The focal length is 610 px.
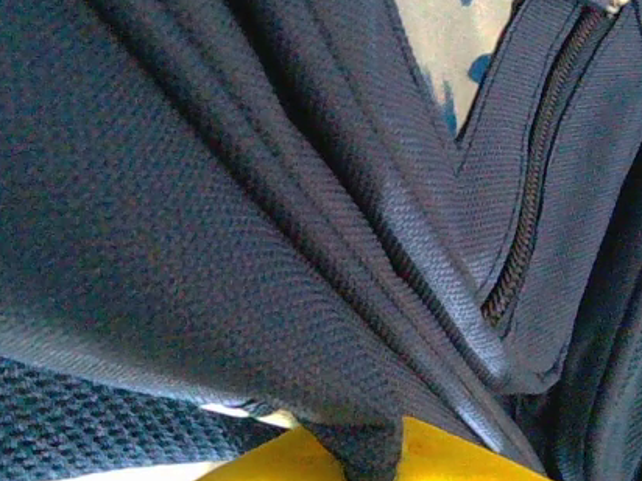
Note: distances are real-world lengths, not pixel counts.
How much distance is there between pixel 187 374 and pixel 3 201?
2.9cm

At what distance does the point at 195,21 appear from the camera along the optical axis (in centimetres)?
8.8

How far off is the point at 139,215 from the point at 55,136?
1.2cm

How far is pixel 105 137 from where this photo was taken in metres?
0.071

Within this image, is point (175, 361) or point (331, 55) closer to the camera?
point (175, 361)

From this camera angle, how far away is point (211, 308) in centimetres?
7.6

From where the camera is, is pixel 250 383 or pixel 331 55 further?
pixel 331 55

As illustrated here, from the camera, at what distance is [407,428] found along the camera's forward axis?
3.40 inches

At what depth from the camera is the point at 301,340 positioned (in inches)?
3.28

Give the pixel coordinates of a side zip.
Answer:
(547, 147)

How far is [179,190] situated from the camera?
0.076m

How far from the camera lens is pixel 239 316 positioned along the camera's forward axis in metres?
0.078

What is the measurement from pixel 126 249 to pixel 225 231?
0.043 feet

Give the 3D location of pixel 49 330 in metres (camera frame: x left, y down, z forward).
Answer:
(0.030, 0.010, 0.070)

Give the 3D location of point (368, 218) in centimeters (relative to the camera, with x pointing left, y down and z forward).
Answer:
(-0.9, -0.4, 11.9)

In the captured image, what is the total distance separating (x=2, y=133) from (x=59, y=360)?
1.06 inches

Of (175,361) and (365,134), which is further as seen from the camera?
(365,134)

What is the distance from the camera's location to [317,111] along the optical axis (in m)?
0.108
